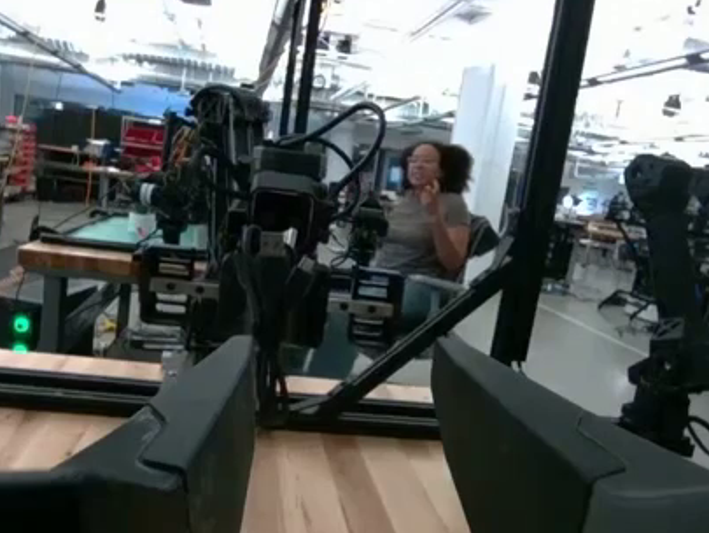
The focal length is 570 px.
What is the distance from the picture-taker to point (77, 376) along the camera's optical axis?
688mm

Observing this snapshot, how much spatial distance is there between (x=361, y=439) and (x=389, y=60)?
15.694 ft

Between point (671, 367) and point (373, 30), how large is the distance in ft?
15.502

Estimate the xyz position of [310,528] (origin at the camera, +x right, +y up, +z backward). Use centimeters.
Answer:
(-3.9, -23.1, -49.7)

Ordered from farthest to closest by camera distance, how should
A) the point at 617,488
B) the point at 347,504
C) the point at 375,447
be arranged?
the point at 375,447, the point at 347,504, the point at 617,488

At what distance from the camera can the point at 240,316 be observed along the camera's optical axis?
16.15 inches

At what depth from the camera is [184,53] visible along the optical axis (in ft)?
16.388

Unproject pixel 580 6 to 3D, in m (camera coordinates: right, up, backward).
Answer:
(0.249, 0.289, -0.648)

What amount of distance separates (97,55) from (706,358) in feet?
17.761

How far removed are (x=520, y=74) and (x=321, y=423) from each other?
4295mm

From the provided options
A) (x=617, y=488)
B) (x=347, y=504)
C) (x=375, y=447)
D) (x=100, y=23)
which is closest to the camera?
(x=617, y=488)

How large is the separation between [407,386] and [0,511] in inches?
32.42

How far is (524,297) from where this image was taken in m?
0.703

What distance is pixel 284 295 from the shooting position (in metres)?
0.399

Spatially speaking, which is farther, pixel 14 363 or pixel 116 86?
pixel 116 86

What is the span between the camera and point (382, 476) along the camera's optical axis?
60.8cm

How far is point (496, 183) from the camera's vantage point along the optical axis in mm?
4516

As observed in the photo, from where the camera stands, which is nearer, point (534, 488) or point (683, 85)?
point (534, 488)

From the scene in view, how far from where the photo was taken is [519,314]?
707 mm

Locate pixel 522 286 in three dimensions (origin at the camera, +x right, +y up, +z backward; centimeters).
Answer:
(20.0, -2.4, -70.1)

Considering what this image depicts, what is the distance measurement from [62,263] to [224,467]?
1.684 m

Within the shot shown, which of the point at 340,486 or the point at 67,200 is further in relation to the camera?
the point at 67,200

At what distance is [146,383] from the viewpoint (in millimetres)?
701
